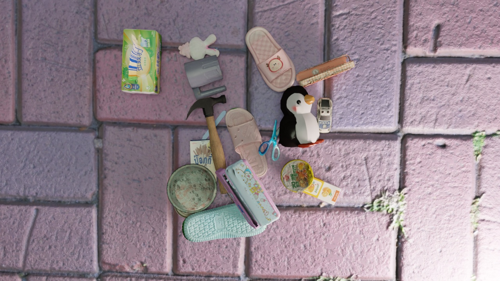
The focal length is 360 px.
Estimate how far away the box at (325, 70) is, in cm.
113.0
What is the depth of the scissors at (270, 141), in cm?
113.9
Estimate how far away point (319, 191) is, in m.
1.141
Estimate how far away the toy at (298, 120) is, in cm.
110.4
